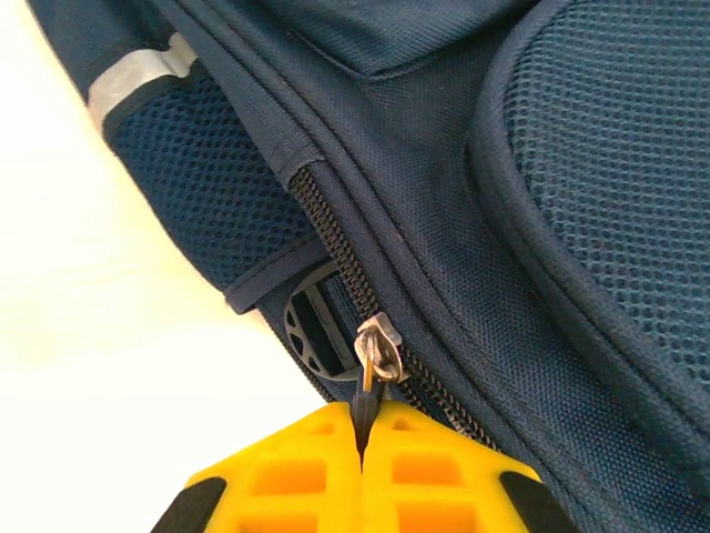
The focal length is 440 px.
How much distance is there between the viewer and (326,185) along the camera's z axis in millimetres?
99

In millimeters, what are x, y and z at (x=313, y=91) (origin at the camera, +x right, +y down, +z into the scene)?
(-10, -40, 102)

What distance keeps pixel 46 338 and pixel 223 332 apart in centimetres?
6.5

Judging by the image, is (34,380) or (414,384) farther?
(34,380)

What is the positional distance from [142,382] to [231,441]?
40 millimetres

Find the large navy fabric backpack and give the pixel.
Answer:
[466,167]

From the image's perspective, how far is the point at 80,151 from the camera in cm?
16.7

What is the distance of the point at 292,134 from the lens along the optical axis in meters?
0.101

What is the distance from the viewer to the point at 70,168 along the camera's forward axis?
16.6 cm

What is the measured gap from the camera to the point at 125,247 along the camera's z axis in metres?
0.167

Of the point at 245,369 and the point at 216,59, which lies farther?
the point at 245,369

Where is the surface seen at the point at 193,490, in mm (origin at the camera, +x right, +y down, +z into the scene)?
(-23, 32, 61)

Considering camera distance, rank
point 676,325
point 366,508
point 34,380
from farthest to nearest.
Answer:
point 34,380
point 676,325
point 366,508

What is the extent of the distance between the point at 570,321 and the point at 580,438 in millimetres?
25

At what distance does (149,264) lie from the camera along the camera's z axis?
0.167 metres

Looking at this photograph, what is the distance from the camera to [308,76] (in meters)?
0.104

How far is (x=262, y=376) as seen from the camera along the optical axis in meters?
0.170

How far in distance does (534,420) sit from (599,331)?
0.023 meters
